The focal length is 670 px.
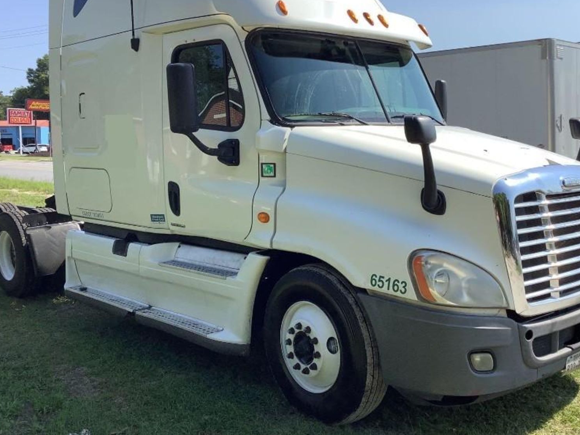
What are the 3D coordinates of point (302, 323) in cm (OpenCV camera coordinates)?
(8, 68, 432)

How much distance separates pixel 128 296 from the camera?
5.90 m

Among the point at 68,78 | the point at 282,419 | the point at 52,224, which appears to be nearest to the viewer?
the point at 282,419

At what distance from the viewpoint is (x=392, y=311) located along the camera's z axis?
3.80m

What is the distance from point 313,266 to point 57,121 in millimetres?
3798

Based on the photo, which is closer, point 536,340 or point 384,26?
point 536,340

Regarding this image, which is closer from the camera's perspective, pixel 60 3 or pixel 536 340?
pixel 536 340

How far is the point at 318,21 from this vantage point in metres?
4.76

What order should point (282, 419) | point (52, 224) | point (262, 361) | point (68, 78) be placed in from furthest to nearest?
point (52, 224) → point (68, 78) → point (262, 361) → point (282, 419)

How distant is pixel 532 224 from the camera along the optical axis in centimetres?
374

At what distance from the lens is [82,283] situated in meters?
6.55

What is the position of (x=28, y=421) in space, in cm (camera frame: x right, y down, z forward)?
(-170, 133, 445)

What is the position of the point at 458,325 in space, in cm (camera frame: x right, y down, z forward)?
(90, 58, 361)

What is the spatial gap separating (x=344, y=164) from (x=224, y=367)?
7.02 ft

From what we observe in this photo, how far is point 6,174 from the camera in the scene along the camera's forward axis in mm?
32947

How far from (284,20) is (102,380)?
2990 millimetres

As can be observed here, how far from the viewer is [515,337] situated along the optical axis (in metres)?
3.65

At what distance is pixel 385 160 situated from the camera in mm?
3999

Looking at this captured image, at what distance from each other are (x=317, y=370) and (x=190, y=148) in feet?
6.46

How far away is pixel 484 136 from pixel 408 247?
163 centimetres

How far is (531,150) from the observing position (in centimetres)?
445

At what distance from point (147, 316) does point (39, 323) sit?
1980mm

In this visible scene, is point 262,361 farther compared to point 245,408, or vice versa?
point 262,361
